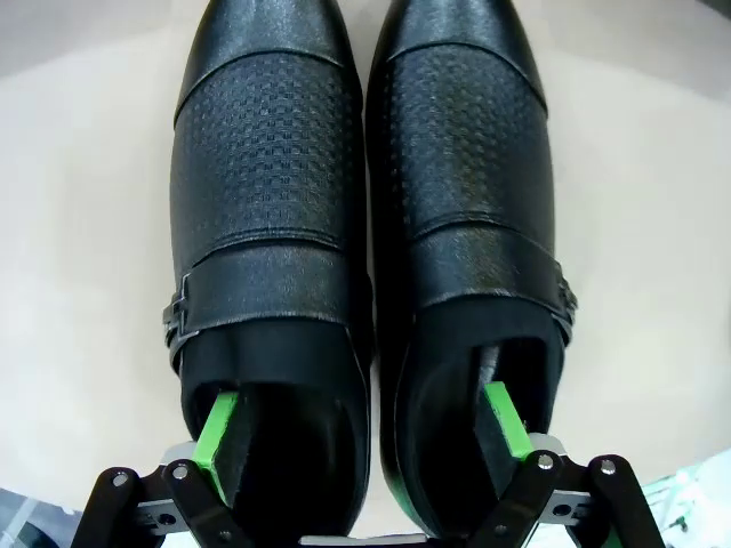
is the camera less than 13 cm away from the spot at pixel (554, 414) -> nope
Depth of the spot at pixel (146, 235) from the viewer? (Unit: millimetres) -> Close to 197 mm.
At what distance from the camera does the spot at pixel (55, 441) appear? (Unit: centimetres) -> Looks like 22.8 cm.
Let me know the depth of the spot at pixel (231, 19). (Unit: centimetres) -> Maybe 13.8 cm.
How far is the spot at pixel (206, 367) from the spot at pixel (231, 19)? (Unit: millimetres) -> I'd say 132 mm.
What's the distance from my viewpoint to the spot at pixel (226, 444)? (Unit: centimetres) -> I'd estimate 10.5 cm.
